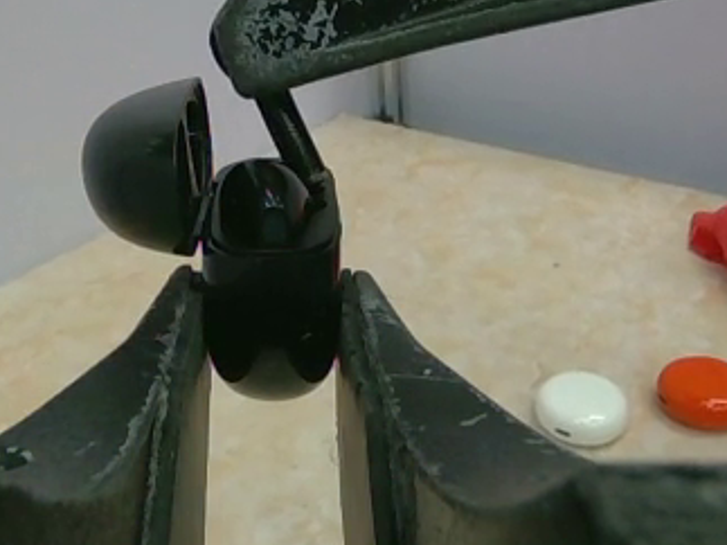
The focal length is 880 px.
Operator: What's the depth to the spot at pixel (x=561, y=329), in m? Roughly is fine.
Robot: About 0.59 meters.
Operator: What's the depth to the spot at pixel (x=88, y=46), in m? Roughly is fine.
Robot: About 0.69 meters.
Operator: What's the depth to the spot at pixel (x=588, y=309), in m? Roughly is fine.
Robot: About 0.61 meters.
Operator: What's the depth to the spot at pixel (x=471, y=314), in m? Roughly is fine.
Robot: About 0.61 meters.
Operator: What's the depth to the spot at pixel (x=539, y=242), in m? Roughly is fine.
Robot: About 0.70 meters.
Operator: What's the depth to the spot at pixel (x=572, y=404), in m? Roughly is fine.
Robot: About 0.50 meters.
